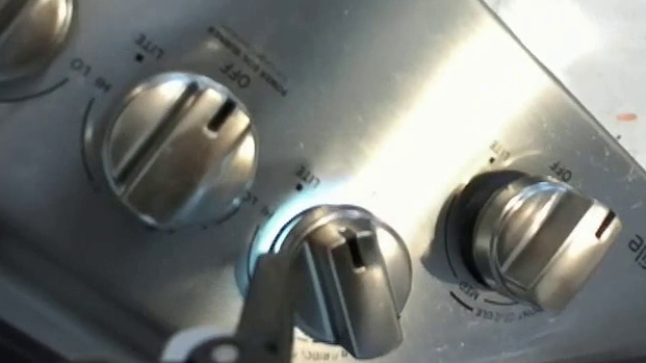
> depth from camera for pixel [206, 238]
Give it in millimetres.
It's roughly 241 millimetres from the lens.
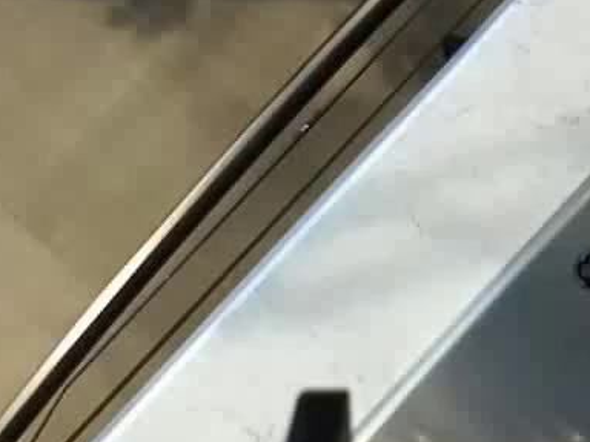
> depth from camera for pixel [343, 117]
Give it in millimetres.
It's roughly 498 millimetres from the lens.
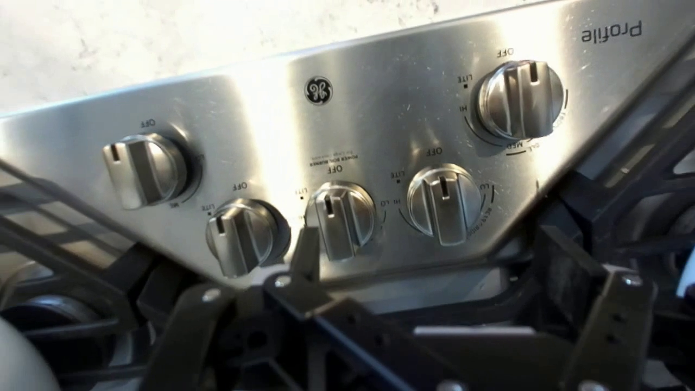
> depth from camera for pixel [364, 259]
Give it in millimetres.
It's roughly 268 millimetres from the lens.
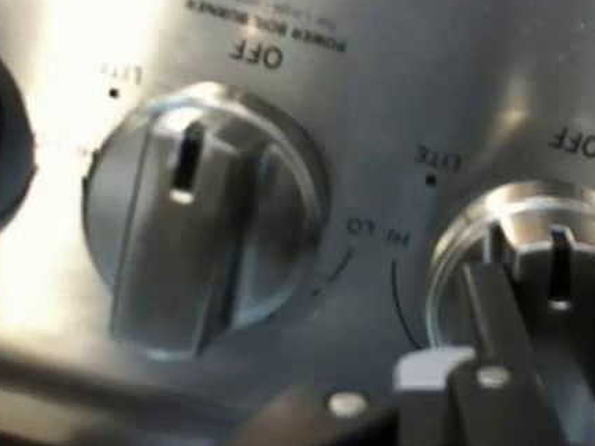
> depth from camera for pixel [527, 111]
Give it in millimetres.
It's roughly 189 millimetres from the lens.
